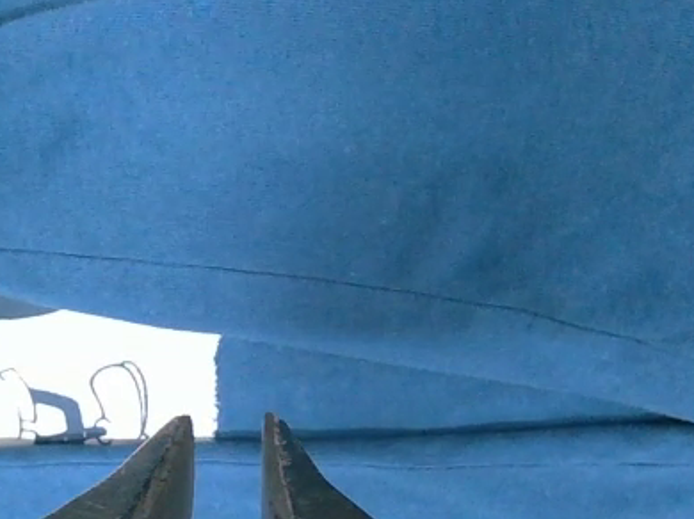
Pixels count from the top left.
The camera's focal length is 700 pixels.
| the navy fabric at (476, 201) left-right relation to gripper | Right. |
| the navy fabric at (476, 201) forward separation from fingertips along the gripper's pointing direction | 58 mm. |
